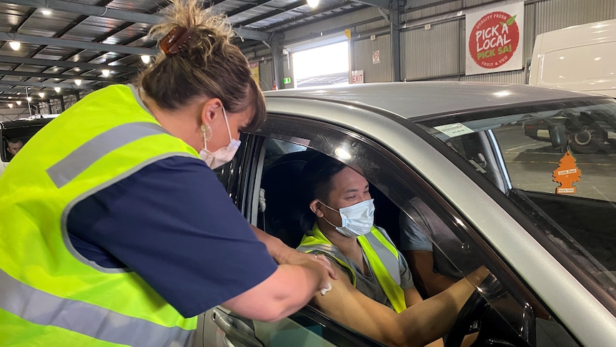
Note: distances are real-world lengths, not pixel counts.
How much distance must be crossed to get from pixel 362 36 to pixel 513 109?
420 inches

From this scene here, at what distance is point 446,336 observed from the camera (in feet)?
4.02

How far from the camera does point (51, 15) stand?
33.3 ft

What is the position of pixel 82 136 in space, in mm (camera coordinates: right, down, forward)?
(-443, -73, 843)

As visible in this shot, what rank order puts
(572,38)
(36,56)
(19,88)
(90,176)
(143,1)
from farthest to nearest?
(19,88) > (36,56) > (143,1) > (572,38) > (90,176)

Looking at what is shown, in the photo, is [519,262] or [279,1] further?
[279,1]

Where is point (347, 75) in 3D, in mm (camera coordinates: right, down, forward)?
(1140, -2815, 12352)

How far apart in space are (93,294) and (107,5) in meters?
10.3

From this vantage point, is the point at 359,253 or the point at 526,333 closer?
the point at 526,333

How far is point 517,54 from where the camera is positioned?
334 inches

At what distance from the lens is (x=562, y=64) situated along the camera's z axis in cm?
586

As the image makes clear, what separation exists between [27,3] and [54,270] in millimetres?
9438

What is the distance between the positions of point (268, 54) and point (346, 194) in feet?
46.0

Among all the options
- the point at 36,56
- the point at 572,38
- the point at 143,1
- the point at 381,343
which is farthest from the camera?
the point at 36,56

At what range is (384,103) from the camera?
1222mm

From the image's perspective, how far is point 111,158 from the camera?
78 cm

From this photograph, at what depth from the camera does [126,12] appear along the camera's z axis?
948 cm

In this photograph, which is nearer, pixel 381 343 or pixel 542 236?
pixel 542 236

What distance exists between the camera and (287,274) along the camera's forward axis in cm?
89

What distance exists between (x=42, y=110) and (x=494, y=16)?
39349 millimetres

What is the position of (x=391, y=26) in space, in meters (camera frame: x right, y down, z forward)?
(2.00, -3.50, 10.25)

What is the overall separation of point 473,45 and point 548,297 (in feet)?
30.6

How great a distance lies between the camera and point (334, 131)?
116cm
